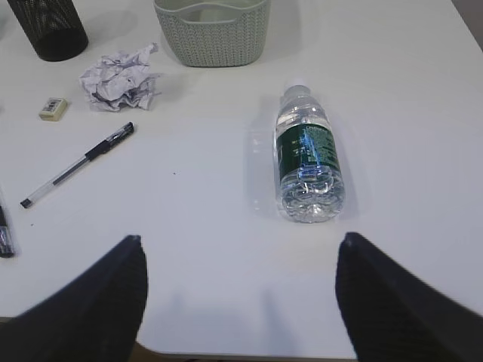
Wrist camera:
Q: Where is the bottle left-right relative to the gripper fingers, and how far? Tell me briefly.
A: 0.065 m right, more or less.
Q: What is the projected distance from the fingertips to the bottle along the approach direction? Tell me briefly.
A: The bottle: 0.214 m.
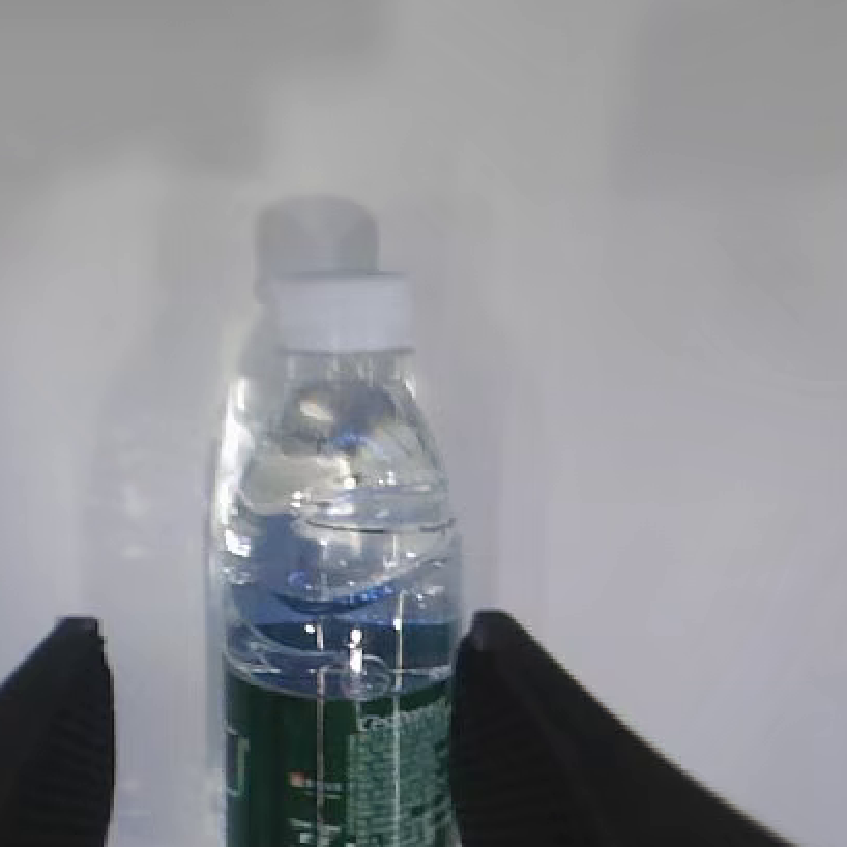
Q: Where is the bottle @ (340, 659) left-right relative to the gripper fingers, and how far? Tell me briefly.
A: 0.016 m right, more or less.
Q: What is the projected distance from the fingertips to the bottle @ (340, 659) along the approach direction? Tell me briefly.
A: The bottle @ (340, 659): 0.090 m.
